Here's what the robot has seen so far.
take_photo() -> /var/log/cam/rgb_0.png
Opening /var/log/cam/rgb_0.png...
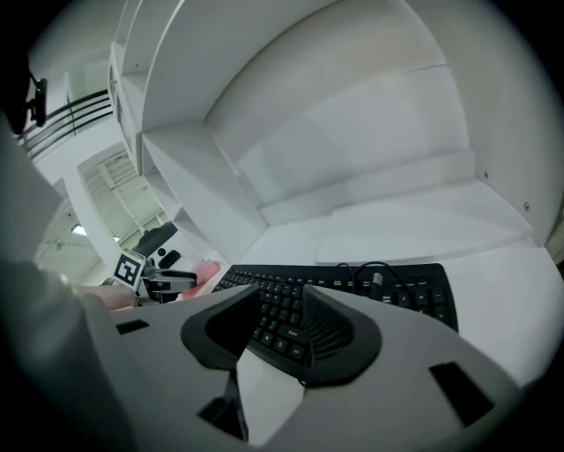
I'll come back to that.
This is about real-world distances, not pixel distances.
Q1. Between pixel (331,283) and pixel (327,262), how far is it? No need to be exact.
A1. 6 cm.

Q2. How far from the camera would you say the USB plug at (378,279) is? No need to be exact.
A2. 13 cm.

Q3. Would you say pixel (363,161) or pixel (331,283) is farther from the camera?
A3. Pixel (363,161).

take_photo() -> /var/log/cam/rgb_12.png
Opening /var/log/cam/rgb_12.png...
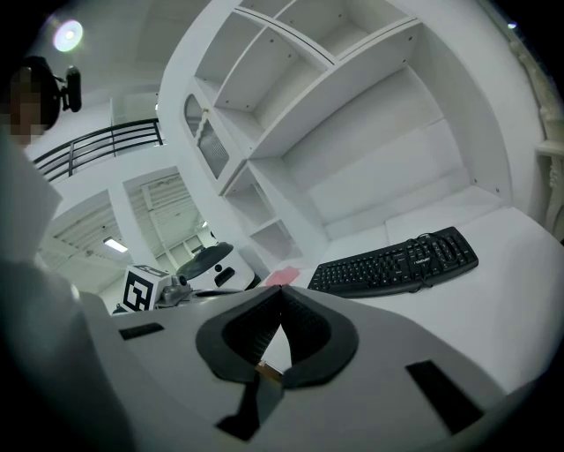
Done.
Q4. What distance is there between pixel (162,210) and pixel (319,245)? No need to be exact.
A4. 334 cm.

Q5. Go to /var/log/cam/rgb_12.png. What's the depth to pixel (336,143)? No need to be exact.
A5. 48 cm.

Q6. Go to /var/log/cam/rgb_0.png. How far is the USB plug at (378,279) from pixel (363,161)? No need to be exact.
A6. 28 cm.

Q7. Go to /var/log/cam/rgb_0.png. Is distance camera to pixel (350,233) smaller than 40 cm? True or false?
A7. True.

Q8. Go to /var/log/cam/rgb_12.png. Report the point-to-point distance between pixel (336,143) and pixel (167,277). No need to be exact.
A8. 66 cm.

